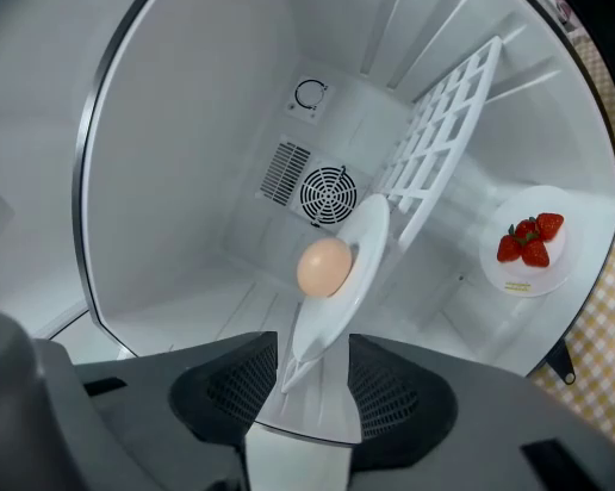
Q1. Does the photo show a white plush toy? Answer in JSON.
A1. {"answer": false}

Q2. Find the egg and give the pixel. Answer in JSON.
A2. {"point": [323, 266]}

